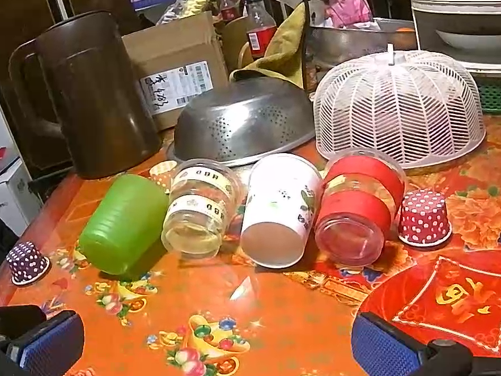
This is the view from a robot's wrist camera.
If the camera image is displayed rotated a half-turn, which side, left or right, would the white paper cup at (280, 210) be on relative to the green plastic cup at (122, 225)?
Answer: left
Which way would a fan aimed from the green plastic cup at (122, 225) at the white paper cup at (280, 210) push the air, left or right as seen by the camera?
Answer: right
